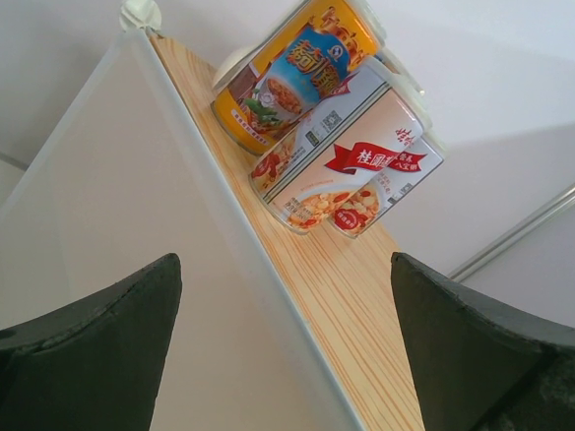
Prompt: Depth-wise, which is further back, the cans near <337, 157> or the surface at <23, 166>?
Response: The surface at <23, 166>.

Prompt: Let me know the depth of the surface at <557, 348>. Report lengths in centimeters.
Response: 5.5 cm.

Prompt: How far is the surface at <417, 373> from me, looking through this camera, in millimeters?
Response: 118 mm.

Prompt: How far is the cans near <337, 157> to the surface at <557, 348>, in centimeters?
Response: 20.3 cm.

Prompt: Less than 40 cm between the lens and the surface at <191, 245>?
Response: Yes.

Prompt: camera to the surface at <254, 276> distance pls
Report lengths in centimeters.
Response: 18.6 cm.

